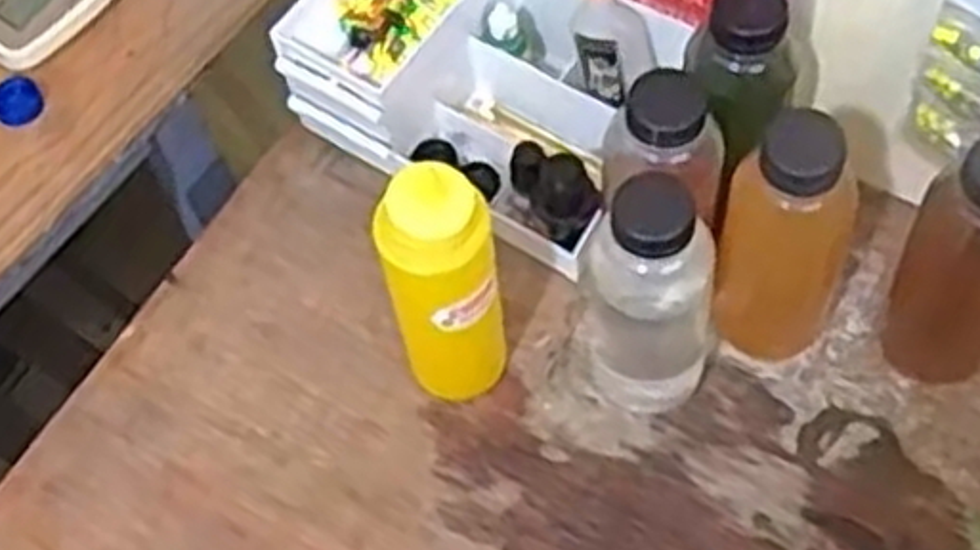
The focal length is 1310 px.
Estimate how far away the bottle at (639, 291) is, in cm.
70.9
